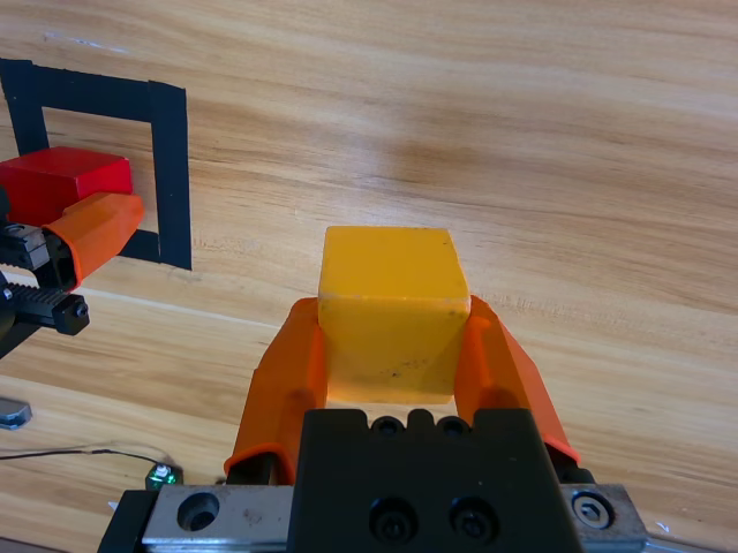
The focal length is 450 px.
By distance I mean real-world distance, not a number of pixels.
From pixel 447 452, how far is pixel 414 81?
0.183 metres

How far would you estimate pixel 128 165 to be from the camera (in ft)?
0.789

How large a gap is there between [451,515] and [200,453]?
0.326m

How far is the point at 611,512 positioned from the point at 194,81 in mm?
240

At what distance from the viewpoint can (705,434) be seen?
0.275 metres

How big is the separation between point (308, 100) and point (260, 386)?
0.162 meters

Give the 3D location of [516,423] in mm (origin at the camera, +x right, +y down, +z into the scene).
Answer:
(26, 25, 81)

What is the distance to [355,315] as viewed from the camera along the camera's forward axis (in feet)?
0.408

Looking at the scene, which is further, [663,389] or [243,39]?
[663,389]

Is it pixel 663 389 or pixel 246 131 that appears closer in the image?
pixel 246 131

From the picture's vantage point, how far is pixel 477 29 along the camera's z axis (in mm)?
197

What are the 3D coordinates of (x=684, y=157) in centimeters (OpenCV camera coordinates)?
(14.7, -6.0, 20.8)

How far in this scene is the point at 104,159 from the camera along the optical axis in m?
0.230

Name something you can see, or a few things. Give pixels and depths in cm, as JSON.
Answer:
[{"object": "yellow cube", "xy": [392, 304], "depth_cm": 12.3}]

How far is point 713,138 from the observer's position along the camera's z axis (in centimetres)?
20.3

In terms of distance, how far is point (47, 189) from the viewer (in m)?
0.208

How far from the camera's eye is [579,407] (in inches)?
10.93

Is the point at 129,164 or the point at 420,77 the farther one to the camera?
the point at 129,164
